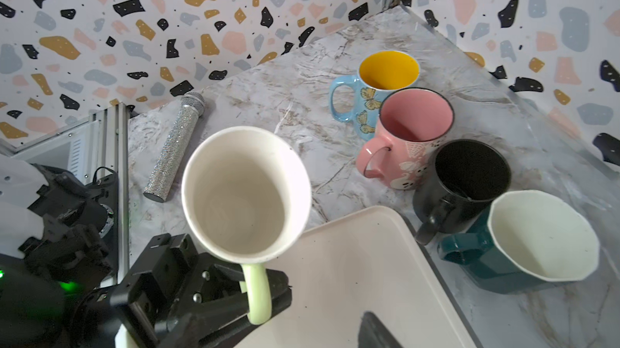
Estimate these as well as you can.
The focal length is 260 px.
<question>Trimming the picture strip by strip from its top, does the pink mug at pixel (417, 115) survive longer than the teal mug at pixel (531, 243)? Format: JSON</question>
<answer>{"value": "no"}</answer>
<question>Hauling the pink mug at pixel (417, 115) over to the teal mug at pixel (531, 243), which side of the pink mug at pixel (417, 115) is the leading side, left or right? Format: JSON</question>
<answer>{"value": "right"}</answer>
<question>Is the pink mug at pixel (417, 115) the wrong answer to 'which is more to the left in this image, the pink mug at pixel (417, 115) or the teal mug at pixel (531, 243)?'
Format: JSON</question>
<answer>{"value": "no"}</answer>
